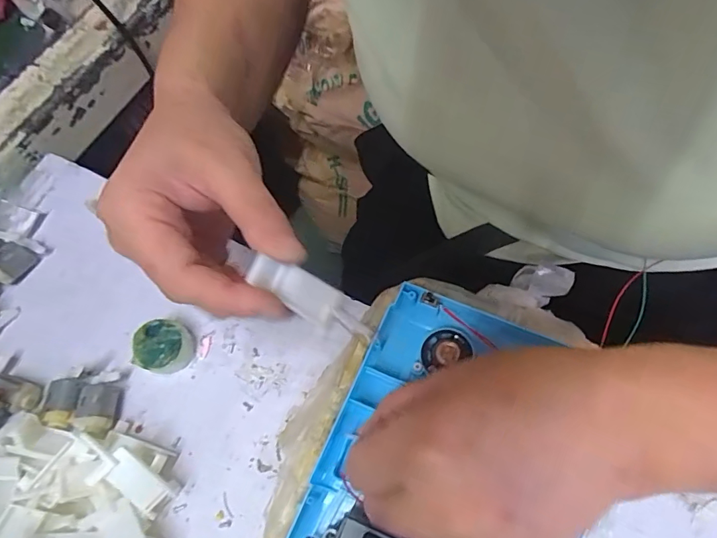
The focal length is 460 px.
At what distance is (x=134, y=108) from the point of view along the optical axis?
17.73 inches

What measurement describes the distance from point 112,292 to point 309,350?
147 mm

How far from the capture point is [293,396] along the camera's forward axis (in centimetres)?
28.7

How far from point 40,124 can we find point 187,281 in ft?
0.94

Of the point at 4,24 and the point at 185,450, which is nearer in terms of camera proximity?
the point at 185,450

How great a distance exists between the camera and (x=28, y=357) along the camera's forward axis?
0.32 meters

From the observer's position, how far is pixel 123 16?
426 millimetres

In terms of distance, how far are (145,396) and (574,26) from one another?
30.2cm

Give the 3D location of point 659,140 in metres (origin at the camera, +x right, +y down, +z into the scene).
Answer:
(0.122, -0.051, 0.177)

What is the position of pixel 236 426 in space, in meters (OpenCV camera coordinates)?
(-0.073, 0.098, 0.281)

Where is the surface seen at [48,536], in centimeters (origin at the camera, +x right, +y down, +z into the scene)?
(-15.7, 13.9, 23.9)

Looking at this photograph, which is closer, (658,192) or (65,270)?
(658,192)

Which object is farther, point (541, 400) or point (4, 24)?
point (4, 24)

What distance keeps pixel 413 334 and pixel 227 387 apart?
12.6cm

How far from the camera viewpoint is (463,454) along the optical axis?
0.14 metres

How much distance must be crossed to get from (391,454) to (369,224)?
322mm

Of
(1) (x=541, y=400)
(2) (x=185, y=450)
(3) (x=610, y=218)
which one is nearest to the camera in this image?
(1) (x=541, y=400)

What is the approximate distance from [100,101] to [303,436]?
0.35 metres

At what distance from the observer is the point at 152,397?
0.29 meters

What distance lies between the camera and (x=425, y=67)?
0.746 ft

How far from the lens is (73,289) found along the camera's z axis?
34.0 cm

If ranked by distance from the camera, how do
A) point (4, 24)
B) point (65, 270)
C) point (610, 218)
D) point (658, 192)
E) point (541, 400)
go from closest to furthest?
point (541, 400), point (658, 192), point (610, 218), point (65, 270), point (4, 24)

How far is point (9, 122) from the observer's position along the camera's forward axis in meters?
0.39
